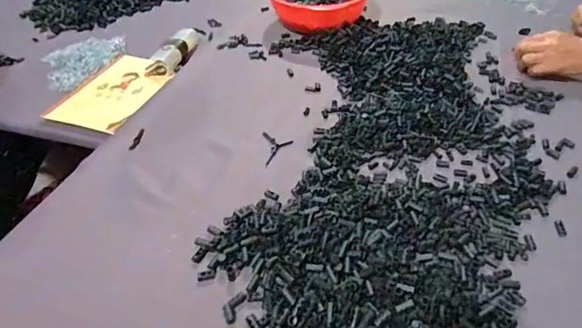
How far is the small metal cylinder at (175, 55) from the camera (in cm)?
87.4
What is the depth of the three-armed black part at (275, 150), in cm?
64.6
